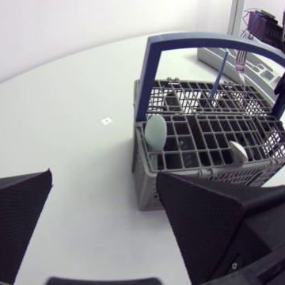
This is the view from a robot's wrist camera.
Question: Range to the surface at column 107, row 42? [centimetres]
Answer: I'd say 63.9cm.

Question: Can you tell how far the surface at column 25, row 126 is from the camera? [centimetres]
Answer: The depth is 32.4cm.

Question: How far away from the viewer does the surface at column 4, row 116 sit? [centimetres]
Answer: 34.0cm from the camera.

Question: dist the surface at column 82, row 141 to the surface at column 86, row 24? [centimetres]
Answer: Estimated: 48.0cm.

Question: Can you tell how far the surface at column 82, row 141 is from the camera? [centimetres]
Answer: The depth is 31.7cm.

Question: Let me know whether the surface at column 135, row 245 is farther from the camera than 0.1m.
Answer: yes

